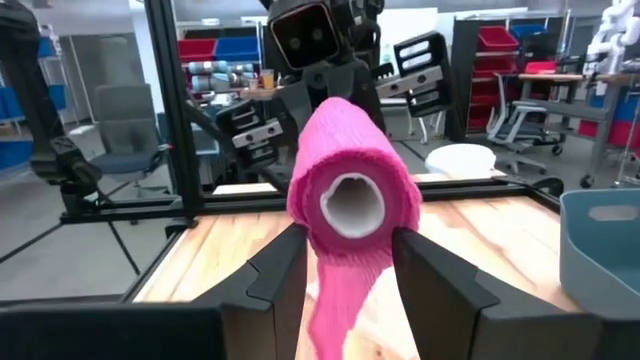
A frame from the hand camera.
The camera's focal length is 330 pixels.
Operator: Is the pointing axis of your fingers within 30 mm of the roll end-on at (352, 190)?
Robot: yes
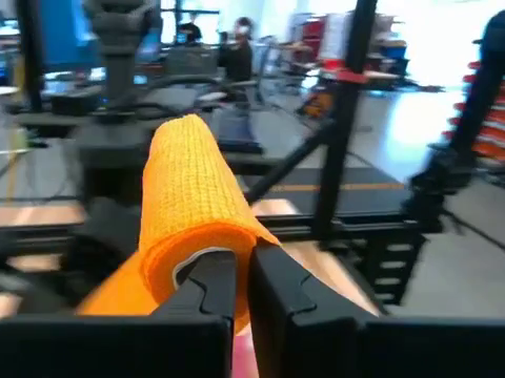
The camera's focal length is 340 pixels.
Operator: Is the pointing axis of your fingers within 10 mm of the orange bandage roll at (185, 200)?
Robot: no
